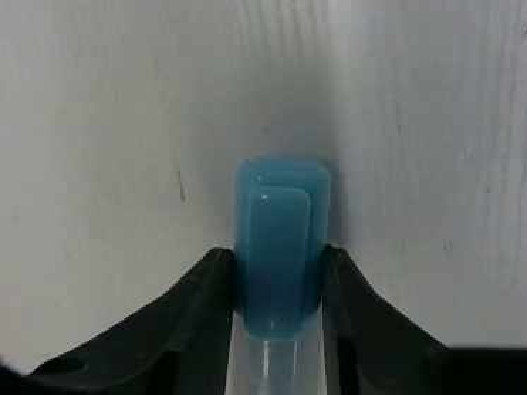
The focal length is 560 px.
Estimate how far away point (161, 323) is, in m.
0.092
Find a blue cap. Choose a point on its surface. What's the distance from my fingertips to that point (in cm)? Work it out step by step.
Where the fingertips would meet: at (276, 261), depth ≈ 14.9 cm
Blue cap: at (283, 192), depth ≈ 13.2 cm
Forward = object depth - fingertip depth = 13.2 - 14.9 = -1.7 cm
Right of the fingertips ≈ 0.2 cm
Down from the fingertips ≈ -1.8 cm
Straight-line distance = √(forward² + right² + down²) = √((-1.7)² + 0.2² + (-1.8)²) = 2.5 cm
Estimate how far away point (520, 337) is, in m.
0.161
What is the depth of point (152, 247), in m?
0.165
